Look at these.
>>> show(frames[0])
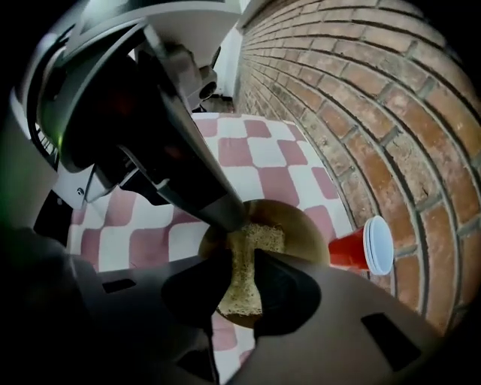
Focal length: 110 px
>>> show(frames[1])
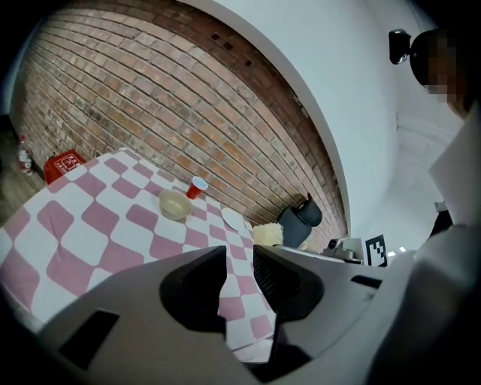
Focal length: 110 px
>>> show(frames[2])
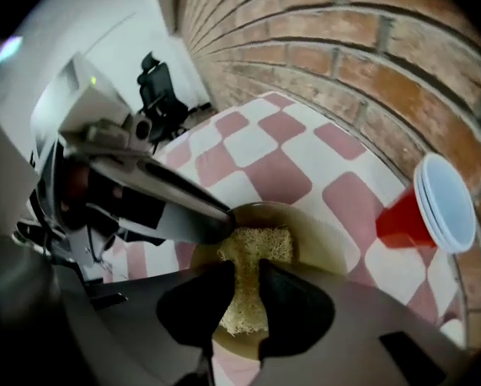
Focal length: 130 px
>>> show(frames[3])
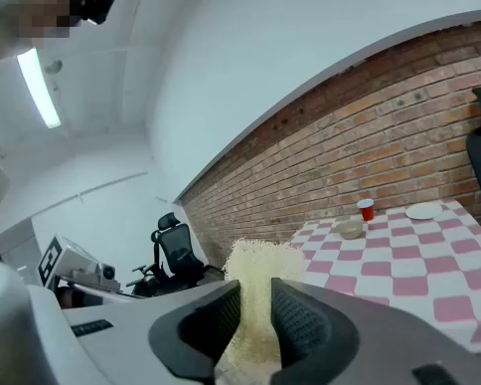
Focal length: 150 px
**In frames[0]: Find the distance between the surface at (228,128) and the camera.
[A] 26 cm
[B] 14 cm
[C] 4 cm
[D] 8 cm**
[A] 26 cm

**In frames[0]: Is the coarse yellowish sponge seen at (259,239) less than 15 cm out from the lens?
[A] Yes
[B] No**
[A] Yes

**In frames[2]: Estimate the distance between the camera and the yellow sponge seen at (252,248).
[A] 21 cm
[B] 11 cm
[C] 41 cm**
[B] 11 cm

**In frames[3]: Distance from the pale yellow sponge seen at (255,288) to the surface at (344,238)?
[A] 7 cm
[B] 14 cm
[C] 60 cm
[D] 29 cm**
[C] 60 cm

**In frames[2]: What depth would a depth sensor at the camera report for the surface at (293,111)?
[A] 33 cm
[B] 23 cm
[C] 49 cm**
[B] 23 cm

